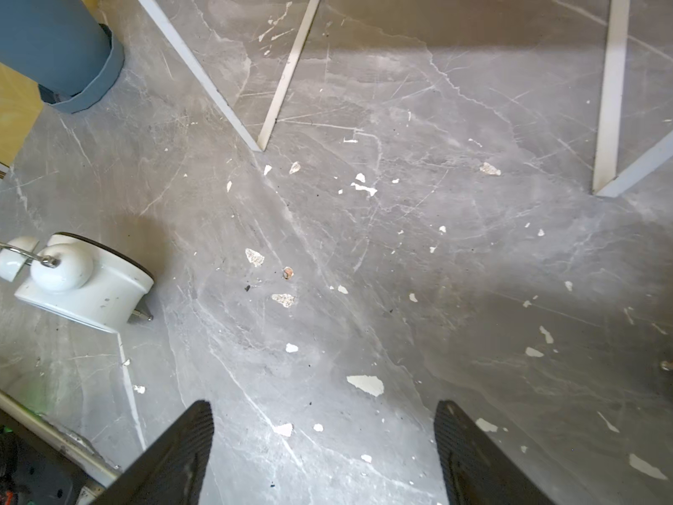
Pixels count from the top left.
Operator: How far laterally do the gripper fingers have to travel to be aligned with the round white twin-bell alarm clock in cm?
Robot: left: 17.2 cm
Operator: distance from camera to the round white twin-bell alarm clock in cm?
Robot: 20.8 cm
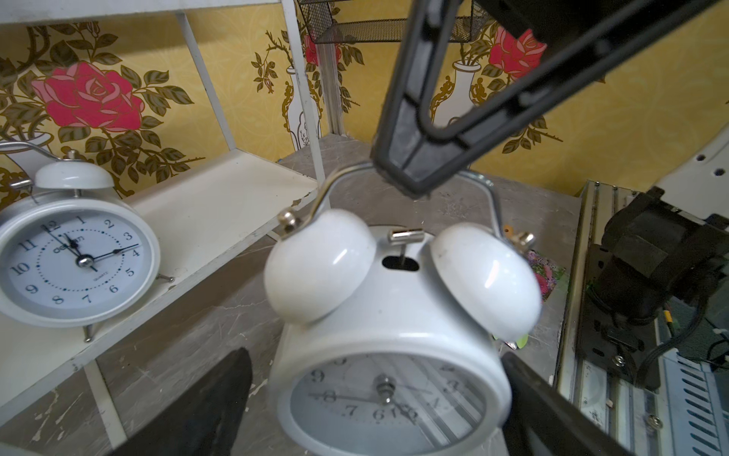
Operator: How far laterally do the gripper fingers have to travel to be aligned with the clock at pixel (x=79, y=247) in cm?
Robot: left: 18.0 cm
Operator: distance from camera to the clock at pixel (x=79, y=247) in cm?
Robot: 16.0 cm
